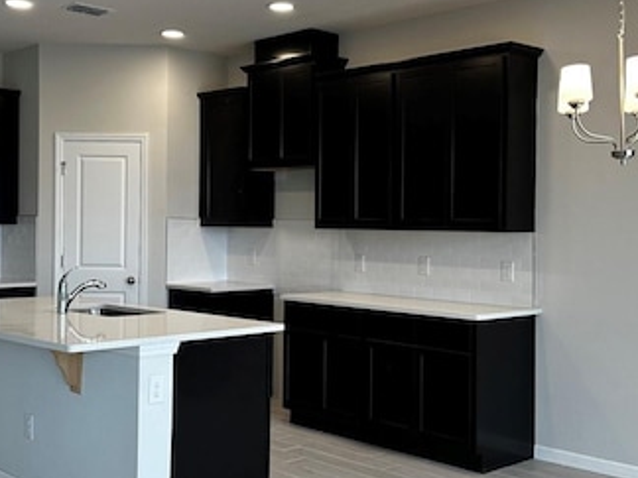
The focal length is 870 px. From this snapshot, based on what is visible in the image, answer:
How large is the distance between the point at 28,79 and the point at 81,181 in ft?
3.21

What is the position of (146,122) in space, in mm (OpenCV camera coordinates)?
(-1424, -959, 7118)

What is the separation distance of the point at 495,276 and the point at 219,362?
2178 mm

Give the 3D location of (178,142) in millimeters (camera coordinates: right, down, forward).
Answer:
(-1181, -808, 7234)

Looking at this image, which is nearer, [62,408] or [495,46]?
[62,408]

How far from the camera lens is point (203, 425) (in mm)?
4032

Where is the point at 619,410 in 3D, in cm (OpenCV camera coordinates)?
(169, 96, 498)

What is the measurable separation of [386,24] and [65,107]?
273cm

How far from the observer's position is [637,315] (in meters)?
4.90

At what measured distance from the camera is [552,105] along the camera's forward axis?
523cm

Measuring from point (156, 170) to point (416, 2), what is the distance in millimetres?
2670

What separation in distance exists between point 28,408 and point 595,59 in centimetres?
367

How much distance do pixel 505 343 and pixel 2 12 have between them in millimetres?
4013

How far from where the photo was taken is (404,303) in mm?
5528

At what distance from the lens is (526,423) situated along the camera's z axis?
5293 mm

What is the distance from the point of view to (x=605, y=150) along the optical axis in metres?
4.99

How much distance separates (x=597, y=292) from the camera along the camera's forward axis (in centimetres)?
507

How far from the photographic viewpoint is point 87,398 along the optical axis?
402cm

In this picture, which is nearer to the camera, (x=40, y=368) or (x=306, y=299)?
(x=40, y=368)

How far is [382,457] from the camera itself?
17.4 feet

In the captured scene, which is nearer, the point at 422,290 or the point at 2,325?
the point at 2,325

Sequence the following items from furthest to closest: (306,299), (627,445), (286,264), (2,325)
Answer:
(286,264), (306,299), (627,445), (2,325)

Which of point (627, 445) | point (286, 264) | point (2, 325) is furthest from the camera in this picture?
point (286, 264)
